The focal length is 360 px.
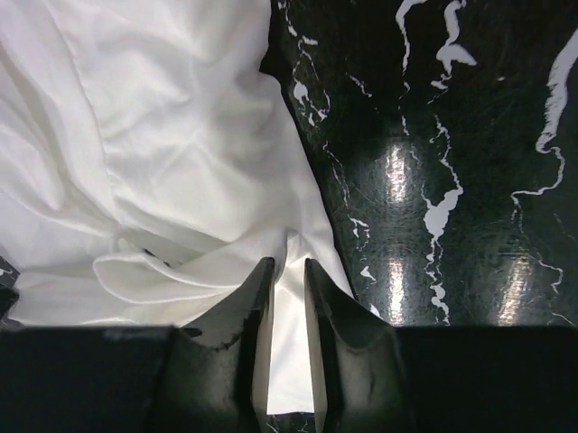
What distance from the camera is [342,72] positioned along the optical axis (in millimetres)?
135

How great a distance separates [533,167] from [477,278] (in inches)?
2.61

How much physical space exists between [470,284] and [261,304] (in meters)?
0.14

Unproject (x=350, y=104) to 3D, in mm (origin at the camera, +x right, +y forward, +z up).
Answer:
(23, 141, 47)

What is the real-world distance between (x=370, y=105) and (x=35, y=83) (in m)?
0.14

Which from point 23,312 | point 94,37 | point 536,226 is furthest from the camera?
point 23,312

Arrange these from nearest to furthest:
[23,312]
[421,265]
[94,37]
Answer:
[94,37]
[421,265]
[23,312]

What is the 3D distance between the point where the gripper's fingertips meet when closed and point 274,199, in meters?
0.03

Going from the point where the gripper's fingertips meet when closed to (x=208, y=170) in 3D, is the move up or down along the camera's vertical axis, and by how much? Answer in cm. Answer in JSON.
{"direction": "up", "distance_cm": 4.1}

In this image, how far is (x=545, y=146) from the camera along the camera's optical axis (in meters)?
0.14

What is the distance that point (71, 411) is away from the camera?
0.098 feet

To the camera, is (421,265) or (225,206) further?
(421,265)

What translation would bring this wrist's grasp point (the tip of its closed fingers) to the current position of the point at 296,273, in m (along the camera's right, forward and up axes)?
(0.004, 0.045, -0.010)

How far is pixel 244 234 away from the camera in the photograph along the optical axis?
0.17m

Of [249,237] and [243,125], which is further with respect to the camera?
[249,237]

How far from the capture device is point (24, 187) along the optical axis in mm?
173

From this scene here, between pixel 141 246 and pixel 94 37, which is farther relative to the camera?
pixel 141 246

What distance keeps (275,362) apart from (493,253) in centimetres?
15.2

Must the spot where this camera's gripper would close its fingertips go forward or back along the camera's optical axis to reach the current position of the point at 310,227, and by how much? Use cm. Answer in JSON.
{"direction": "forward", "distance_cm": 2.5}

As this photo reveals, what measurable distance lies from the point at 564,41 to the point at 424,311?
5.73 inches

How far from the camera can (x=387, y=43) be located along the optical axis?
0.13 m

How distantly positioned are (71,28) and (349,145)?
0.379 ft

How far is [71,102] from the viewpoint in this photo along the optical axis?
0.15 meters

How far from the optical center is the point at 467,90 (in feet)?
0.43

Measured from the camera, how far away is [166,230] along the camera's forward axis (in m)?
0.18

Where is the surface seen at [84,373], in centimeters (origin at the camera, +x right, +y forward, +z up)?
(-1.9, 3.2, -1.4)

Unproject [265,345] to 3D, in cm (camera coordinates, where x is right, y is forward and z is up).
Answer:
(-0.7, 9.0, -3.2)
